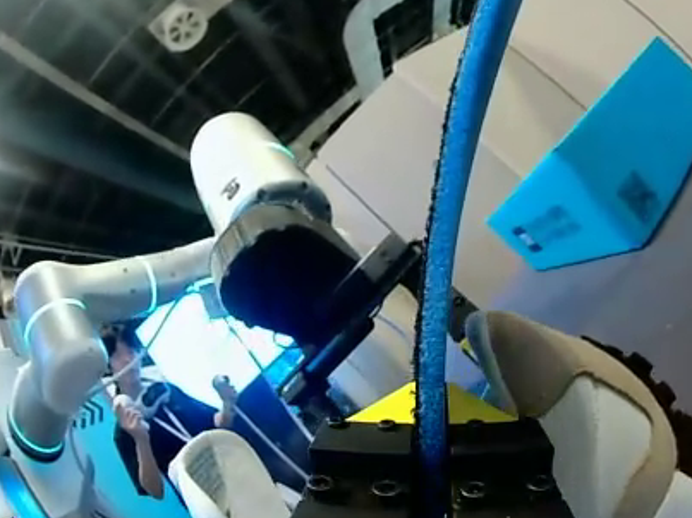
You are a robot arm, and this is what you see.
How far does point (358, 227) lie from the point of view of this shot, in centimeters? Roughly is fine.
Point (358, 227) sits about 205 centimeters away.
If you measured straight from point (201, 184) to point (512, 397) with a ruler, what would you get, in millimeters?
Looks like 329 millimeters.
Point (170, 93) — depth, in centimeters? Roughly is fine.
I'd say 393 centimeters.
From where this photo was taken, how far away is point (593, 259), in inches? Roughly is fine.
Around 15 inches.
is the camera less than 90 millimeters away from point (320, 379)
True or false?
False
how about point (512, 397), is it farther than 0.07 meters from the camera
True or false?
True
